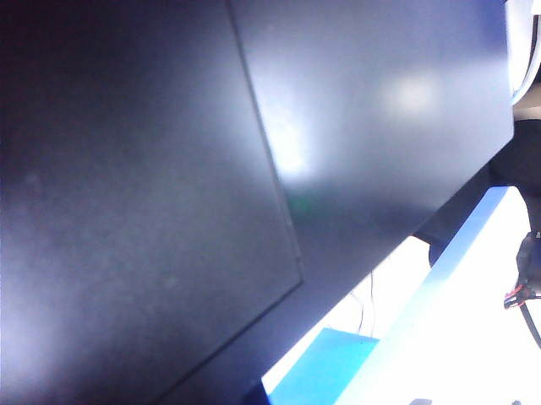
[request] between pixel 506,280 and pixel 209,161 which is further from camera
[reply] Pixel 506,280, it's more distant.
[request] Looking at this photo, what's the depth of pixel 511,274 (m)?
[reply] 0.397 metres from the camera.
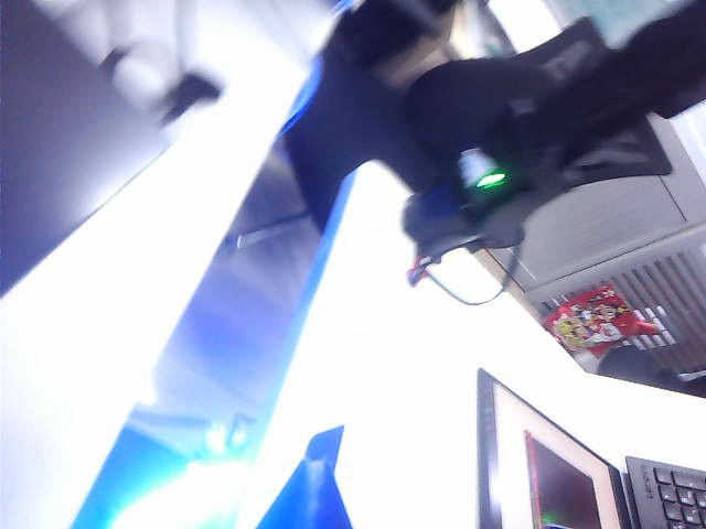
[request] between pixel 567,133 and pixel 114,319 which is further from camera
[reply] Pixel 567,133, it's more distant.
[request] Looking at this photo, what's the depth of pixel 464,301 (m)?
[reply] 0.522 metres from the camera.
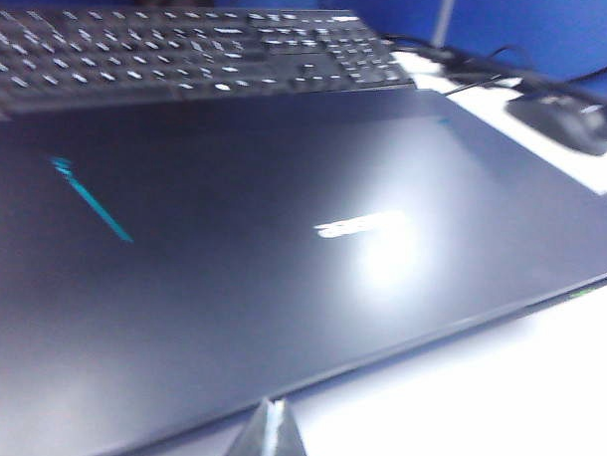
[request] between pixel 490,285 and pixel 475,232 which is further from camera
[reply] Pixel 475,232, it's more distant.
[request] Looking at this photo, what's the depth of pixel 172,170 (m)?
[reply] 0.252 metres from the camera.
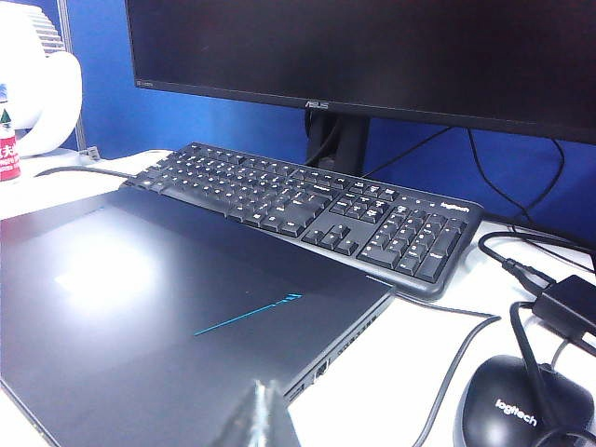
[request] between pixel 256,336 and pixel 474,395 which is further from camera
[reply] Pixel 256,336, it's more distant.
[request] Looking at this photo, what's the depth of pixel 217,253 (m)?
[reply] 0.374 metres from the camera.
